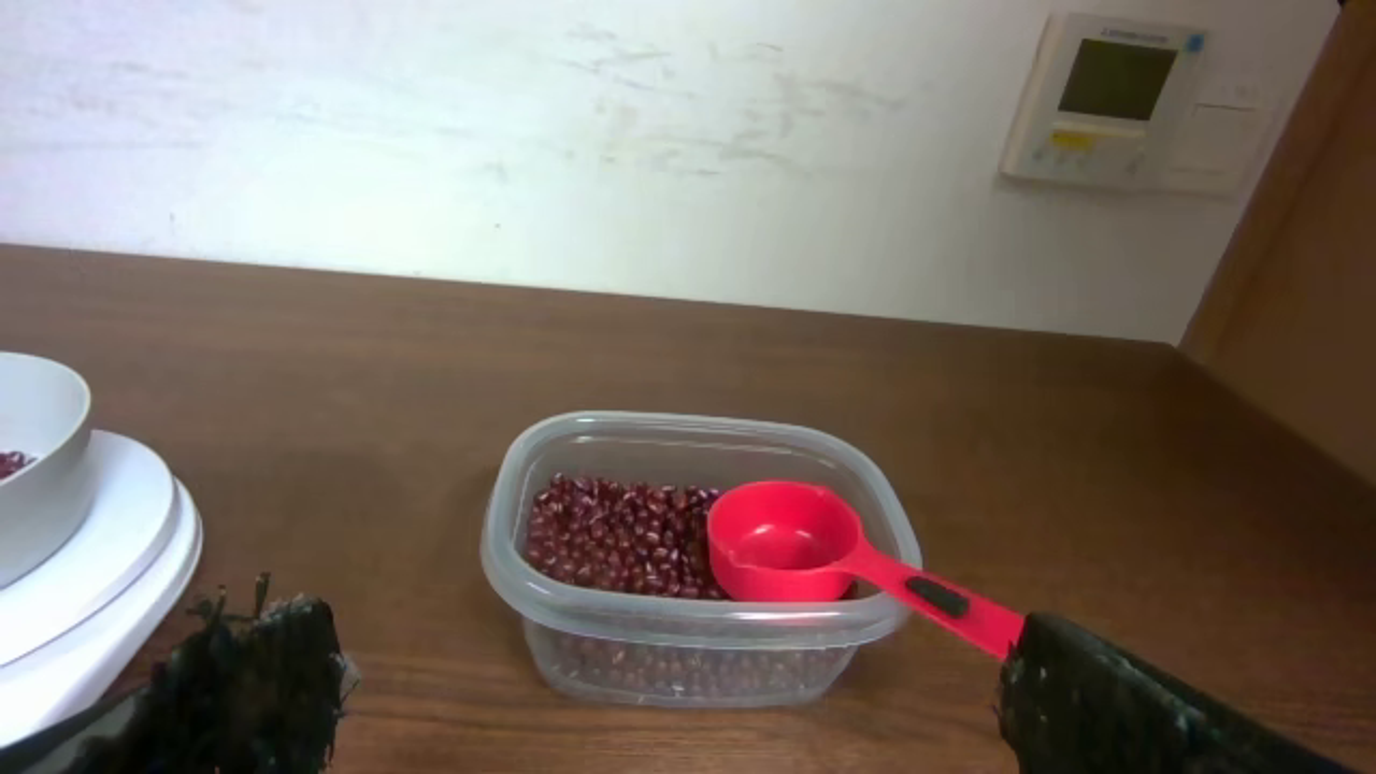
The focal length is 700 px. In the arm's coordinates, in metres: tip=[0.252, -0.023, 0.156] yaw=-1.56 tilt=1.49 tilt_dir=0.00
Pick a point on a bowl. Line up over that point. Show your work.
Bowl: pixel (39, 484)
Going straight down, the gripper lands: below the image
Offset right in the image ≈ -0.208 m
Offset up in the image ≈ 0.119 m
Image right, in the arm's axes = (cos(yaw), sin(yaw)) = (cos(-1.56), sin(-1.56)) = (0.011, -1.000)
Image up, in the arm's axes = (-sin(yaw), cos(yaw)) = (1.000, 0.011)
Move = offset right · image right + offset up · image up = -0.208 · (0.011, -1.000) + 0.119 · (1.000, 0.011) = (0.117, 0.209) m
Target = tip + move = (0.252, -0.023) + (0.117, 0.209) = (0.369, 0.186) m
Length of the move = √(0.117² + 0.209²) = 0.240 m
Lined up already (within 0.02 m)? 0.240 ≥ 0.02, so no
